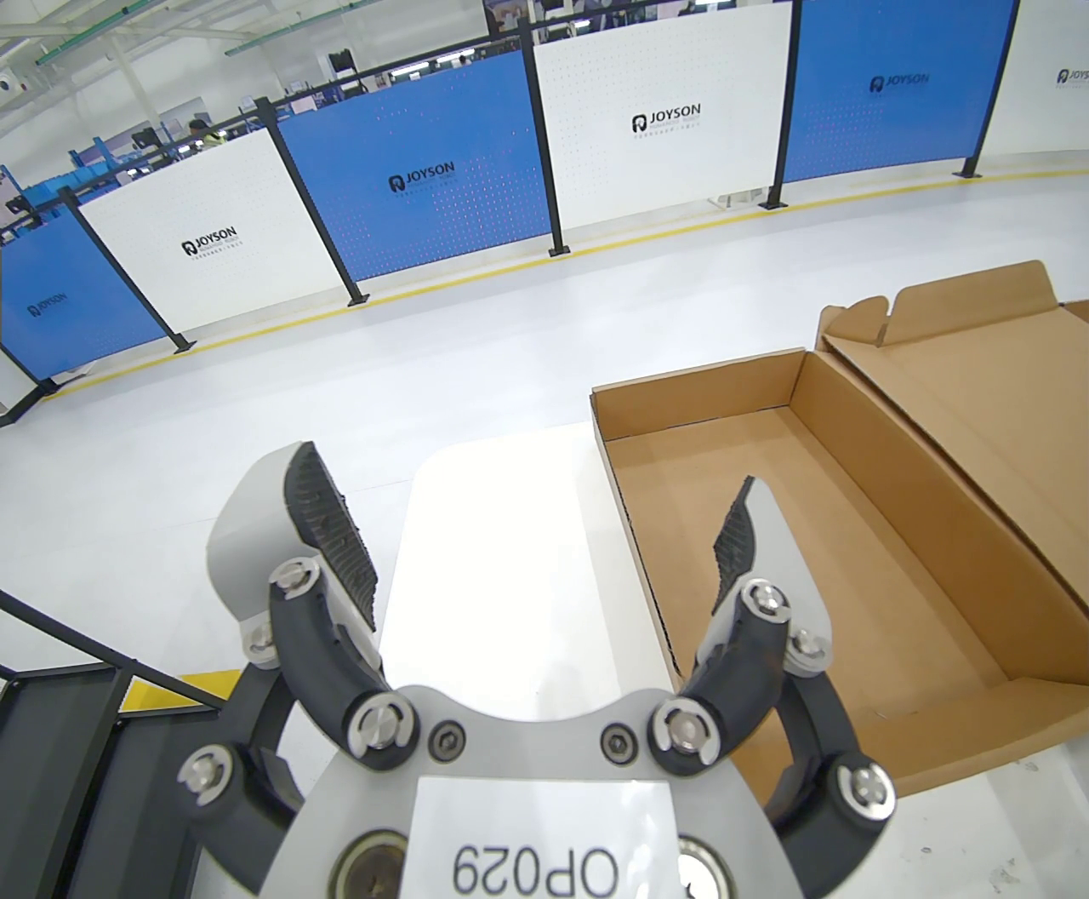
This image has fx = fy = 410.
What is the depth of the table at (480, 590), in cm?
33.7
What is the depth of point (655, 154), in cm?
223.0
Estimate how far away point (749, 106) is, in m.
2.085
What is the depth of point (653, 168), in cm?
229.2
